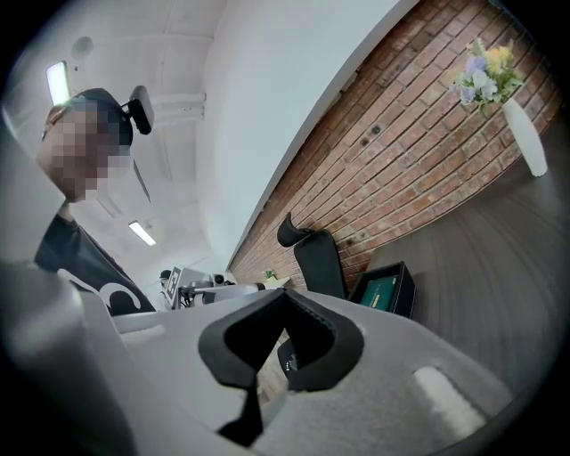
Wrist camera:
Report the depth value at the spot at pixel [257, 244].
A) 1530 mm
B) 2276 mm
A

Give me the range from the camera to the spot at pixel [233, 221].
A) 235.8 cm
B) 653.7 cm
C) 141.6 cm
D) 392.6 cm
C

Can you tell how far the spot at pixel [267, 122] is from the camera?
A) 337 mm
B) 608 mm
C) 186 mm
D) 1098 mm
B

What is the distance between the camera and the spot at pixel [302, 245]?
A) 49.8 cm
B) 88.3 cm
B

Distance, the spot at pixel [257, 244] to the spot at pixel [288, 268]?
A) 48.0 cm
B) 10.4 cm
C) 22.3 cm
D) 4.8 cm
A

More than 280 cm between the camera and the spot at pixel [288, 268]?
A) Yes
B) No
B

